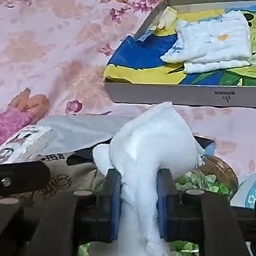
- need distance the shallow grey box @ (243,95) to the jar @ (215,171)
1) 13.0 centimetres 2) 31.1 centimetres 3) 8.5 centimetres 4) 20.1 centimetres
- 1)
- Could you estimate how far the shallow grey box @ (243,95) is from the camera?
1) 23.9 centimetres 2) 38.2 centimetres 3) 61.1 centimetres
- 2)
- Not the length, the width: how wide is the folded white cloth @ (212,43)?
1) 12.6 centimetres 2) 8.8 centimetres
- 1)
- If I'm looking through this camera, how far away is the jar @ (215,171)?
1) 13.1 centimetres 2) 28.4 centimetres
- 2)
